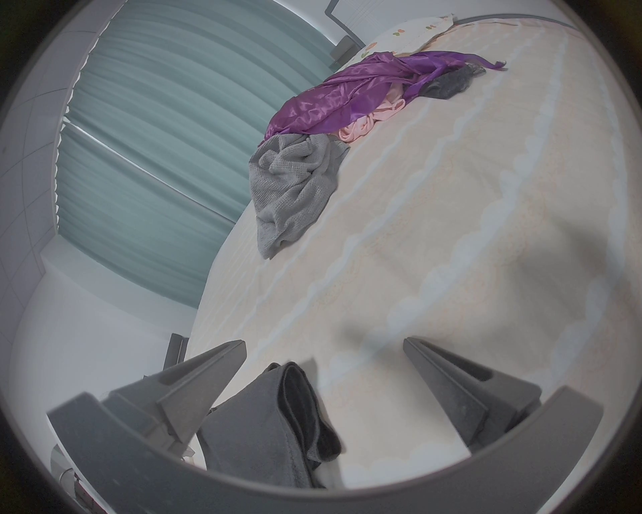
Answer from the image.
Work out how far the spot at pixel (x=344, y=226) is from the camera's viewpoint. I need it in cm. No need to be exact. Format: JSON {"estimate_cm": 18}
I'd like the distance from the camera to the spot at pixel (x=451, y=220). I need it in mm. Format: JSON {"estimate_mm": 98}
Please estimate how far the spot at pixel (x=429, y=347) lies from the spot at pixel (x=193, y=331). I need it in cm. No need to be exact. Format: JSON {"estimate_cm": 113}
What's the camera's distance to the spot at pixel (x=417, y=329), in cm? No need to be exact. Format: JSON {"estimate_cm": 9}
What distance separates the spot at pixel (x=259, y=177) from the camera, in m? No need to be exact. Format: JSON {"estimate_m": 0.23}
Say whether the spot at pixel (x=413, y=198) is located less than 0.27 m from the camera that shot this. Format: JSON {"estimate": true}
